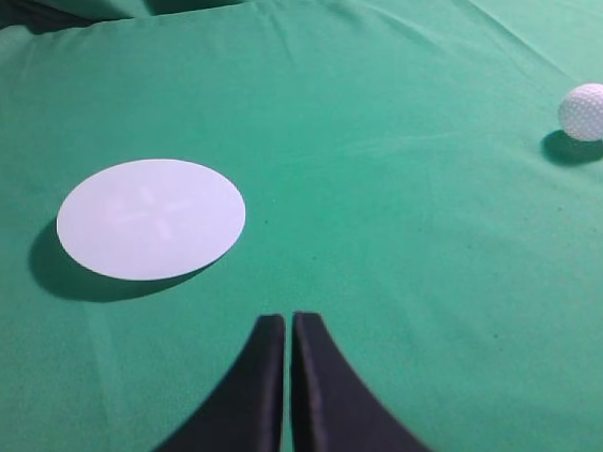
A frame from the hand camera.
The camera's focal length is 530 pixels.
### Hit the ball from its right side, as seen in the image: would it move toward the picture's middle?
yes

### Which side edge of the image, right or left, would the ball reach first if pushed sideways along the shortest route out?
right

